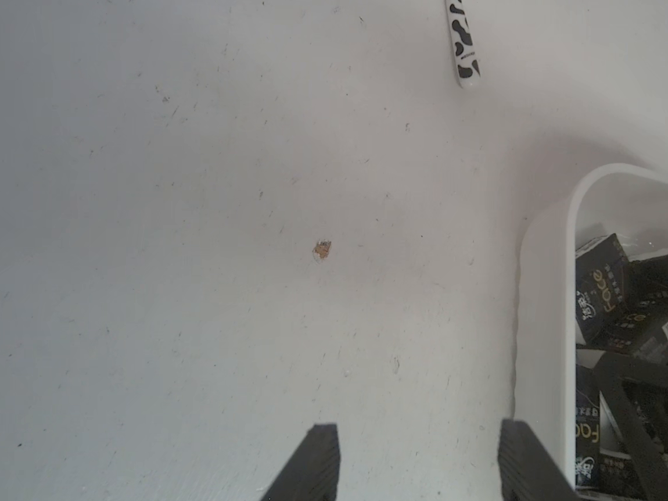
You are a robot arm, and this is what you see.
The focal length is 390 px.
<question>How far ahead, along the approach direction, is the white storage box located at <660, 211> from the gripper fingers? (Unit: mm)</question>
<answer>Roughly 188 mm.</answer>
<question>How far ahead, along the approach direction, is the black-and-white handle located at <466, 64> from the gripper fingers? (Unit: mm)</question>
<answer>Roughly 238 mm.</answer>
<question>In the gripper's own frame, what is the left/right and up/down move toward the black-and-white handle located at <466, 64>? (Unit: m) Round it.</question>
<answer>You'd move 0.06 m to the right and 0.04 m up.</answer>
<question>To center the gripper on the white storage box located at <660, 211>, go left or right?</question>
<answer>I'd say right.</answer>
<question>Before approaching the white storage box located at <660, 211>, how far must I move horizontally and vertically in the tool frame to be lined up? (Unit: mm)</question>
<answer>The in-plane displacement from the gripper axis to the white storage box located at <660, 211> amounts to 199 mm to the right and 48 mm down.</answer>
